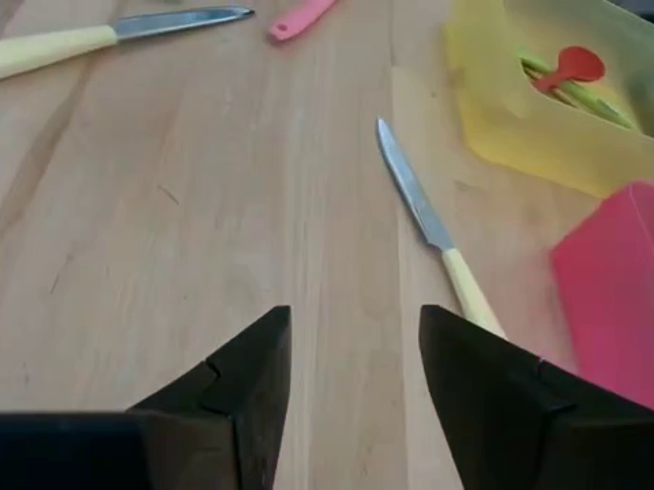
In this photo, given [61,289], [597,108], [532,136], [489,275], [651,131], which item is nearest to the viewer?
[61,289]

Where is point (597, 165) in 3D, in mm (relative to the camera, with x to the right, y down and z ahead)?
(204, -60, 336)

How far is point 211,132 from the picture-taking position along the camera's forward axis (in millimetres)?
245

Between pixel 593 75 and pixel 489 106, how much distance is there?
0.180 m

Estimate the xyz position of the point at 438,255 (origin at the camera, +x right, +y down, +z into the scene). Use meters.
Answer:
(0.067, 0.006, 0.268)

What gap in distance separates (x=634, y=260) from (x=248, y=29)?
0.278 metres

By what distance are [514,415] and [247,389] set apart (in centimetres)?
4.0

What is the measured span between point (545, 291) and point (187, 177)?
23.4cm

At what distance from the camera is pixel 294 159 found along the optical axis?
10.22 inches

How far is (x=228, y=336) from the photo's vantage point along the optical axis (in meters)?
0.195

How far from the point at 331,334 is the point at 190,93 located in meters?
0.160

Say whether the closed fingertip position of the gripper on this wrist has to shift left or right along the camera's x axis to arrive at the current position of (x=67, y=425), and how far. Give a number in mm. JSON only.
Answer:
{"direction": "left", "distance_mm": 27}

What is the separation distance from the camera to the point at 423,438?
208mm

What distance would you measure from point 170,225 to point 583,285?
0.246m

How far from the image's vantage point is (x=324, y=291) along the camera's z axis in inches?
8.87

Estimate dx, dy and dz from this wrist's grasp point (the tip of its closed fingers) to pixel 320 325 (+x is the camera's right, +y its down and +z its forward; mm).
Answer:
(-10, 21, 106)

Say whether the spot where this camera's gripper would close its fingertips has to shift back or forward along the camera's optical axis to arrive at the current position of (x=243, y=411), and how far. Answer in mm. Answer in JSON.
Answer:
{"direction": "back", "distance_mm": 49}

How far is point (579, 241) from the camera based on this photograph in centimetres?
28.8

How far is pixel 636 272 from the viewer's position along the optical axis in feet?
0.798

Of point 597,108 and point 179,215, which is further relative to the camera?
point 597,108

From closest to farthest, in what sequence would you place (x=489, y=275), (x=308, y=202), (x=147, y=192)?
(x=147, y=192)
(x=308, y=202)
(x=489, y=275)

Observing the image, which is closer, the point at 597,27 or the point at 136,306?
the point at 136,306

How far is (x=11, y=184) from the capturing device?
188mm

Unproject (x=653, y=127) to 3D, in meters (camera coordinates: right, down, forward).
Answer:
(0.327, -0.118, 0.448)

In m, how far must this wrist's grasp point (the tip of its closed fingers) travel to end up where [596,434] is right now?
0.064

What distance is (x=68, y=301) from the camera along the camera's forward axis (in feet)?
0.576

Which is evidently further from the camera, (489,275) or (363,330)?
(489,275)
